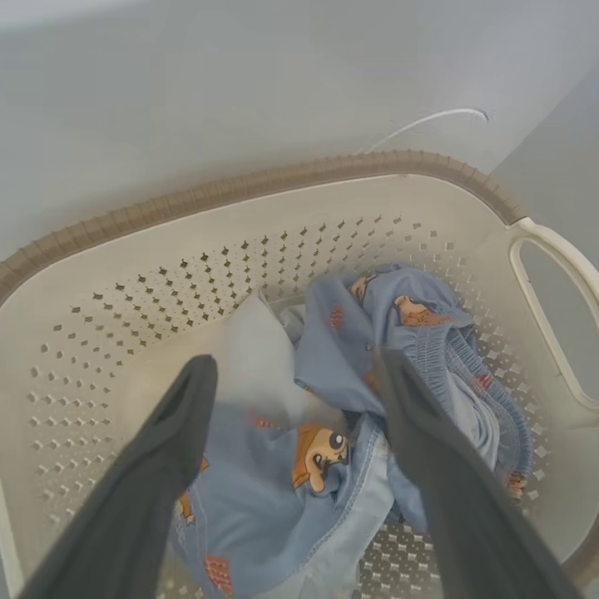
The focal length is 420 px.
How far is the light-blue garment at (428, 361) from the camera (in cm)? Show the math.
Physical size ≈ 13.9 cm
Edges: (305, 306), (512, 398)
Size in pixels = √((512 - 305)² + (398 - 306)²) = 227 px
Distance = focal length × physical size / size in pixels = 420 × 13.9 / 227 = 25.7 cm
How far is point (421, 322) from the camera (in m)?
0.254
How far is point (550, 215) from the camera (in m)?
0.421
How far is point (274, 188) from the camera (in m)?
0.214
